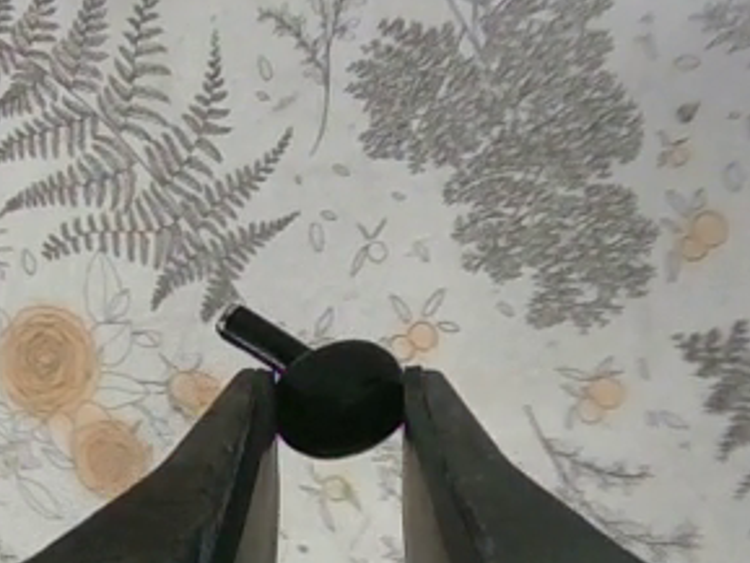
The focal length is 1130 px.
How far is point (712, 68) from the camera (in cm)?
35.0
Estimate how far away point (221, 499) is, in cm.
9.7
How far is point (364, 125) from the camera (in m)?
0.374
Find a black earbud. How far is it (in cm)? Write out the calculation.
Position in the image: (338, 380)
Opposite edges: (289, 445), (316, 347)
Span in the image = √((316 - 289)² + (445 - 347)²) = 102 px
True span ≈ 1.4 cm
Distance from the camera = focal length · true span / span in the image = 1130 · 1.4 / 102 = 15.5 cm
